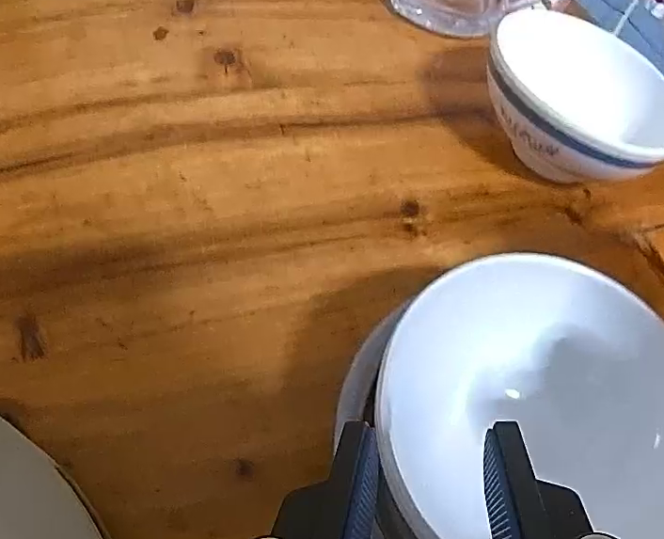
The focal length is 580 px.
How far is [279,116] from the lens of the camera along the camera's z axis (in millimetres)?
286

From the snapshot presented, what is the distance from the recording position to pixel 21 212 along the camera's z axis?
0.230 m

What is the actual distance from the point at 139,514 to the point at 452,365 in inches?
4.47

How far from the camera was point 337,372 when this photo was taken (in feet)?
0.699

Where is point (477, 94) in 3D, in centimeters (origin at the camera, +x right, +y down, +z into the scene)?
(8.4, -10.6, 32.7)

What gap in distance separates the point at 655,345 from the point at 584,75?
0.626 ft

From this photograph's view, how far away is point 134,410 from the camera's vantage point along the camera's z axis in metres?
0.192

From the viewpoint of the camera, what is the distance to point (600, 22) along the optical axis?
682 millimetres

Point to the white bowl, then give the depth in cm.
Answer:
(549, 406), 17.1 cm

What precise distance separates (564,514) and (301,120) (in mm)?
240

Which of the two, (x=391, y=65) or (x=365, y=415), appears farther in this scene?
(x=391, y=65)

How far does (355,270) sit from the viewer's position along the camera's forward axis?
9.46 inches

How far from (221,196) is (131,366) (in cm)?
8.7

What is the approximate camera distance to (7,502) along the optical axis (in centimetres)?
13.9

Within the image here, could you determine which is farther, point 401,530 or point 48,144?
point 48,144

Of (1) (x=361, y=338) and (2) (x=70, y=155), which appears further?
(2) (x=70, y=155)

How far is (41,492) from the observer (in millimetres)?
141

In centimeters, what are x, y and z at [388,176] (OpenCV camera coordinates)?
(2.7, -4.5, 27.4)
